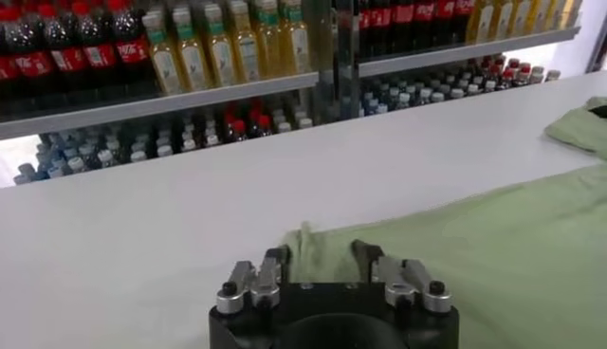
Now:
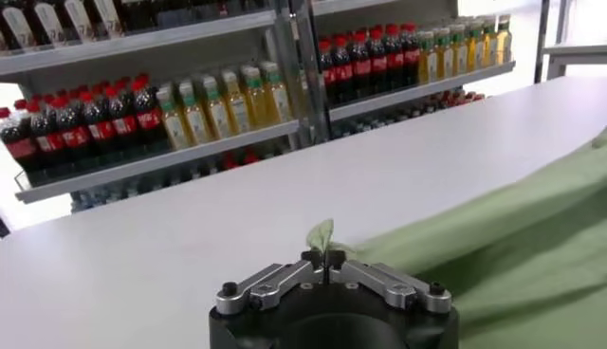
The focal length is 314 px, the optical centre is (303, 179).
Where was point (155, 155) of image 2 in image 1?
[139, 98]
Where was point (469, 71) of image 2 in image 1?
[524, 34]
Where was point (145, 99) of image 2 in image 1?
[128, 23]
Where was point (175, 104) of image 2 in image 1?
[167, 36]
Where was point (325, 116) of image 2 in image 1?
[354, 72]
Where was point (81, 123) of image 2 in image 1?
[40, 47]
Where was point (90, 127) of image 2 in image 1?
[53, 54]
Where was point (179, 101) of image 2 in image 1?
[172, 31]
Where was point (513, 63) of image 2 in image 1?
[577, 29]
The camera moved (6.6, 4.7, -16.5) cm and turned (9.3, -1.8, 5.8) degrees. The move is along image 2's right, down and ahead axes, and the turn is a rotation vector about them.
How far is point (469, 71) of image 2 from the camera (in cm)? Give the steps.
Same point in image 1: (524, 34)
Lens distortion: small
Without the rotation = (524, 34) rotated by (-9.3, 1.8, -5.8) degrees = (511, 69)
Parallax in x = 511 − 469 = 42 px
Pixels from centre = 511 − 303 = 208 px
Depth = (focal length × move right − pixels from centre × move ahead) / parallax = (314 × 6.6 − 208 × (-16.5)) / 42 = (2072.4 − (-3432)) / 42 = 5504.4 / 42 = 131.1 cm
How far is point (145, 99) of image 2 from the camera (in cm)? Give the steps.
Same point in image 1: (128, 23)
Lens distortion: small
Without the rotation = (128, 23) rotated by (-9.3, 1.8, -5.8) degrees = (139, 100)
Parallax in x = 139 − 145 = -6 px, too small to triangulate
Estimated depth ≈ 97.2 cm
